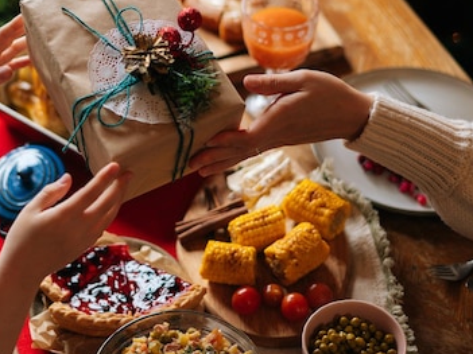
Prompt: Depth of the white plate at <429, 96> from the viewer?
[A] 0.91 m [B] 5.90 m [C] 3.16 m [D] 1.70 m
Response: [D] 1.70 m

